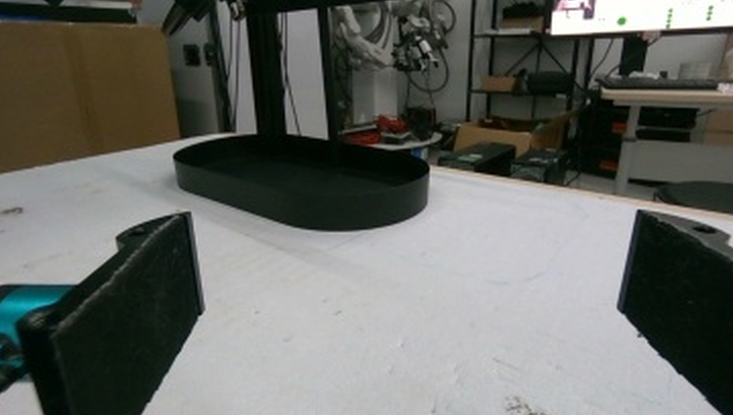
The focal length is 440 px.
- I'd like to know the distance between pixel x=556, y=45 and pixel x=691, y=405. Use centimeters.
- 327.2 cm
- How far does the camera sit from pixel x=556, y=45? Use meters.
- 3.000 m
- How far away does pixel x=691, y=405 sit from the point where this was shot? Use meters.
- 0.172 m
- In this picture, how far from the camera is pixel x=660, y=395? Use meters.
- 0.177 m
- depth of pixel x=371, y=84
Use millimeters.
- 3157 mm
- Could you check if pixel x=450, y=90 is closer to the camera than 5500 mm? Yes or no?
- yes
